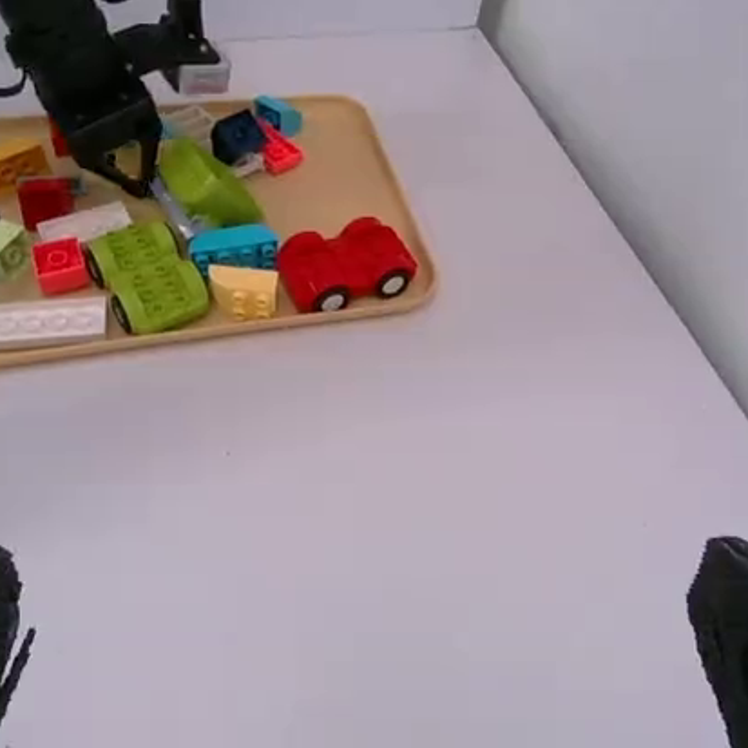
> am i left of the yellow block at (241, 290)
No.
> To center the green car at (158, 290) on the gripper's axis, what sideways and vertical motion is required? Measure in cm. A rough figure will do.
To line the gripper up with the green car at (158, 290) in its own frame, it should move 14 cm to the left and 12 cm down.
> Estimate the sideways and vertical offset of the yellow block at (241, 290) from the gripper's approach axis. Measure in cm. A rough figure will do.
Shift 8 cm to the left and 12 cm down.
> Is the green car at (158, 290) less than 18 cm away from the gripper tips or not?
No.
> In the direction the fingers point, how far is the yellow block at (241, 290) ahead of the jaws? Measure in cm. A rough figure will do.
The yellow block at (241, 290): 37 cm.
